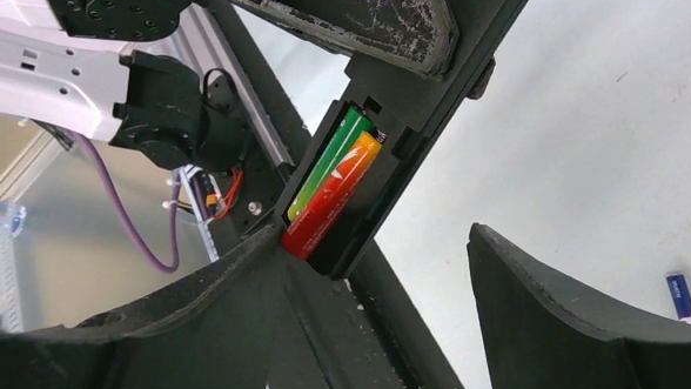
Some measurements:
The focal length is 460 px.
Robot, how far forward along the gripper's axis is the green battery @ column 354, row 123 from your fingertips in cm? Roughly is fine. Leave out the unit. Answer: 2
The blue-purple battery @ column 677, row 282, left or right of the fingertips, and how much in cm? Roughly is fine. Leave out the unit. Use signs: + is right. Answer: +19
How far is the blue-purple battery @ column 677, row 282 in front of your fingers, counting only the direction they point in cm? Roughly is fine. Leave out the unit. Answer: 5
